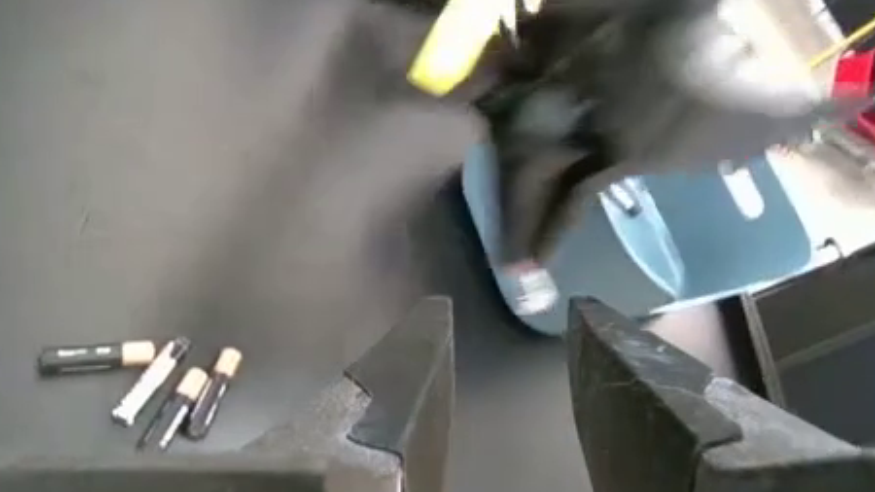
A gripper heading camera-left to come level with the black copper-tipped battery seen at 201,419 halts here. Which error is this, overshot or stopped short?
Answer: stopped short
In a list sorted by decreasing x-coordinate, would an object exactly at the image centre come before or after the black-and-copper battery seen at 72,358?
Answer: before
